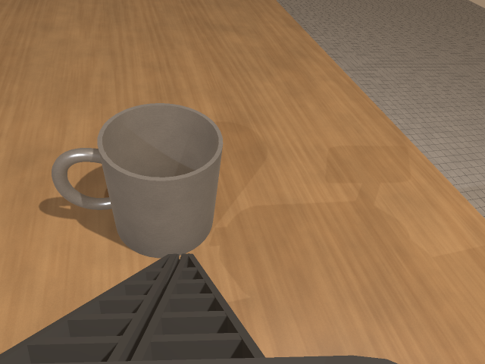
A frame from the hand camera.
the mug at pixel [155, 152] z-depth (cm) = 28.5
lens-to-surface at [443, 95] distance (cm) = 227.4
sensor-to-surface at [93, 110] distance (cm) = 38.0
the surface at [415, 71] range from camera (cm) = 249.9
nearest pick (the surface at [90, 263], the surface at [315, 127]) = surface at [90, 263]
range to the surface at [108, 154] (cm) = 23.4
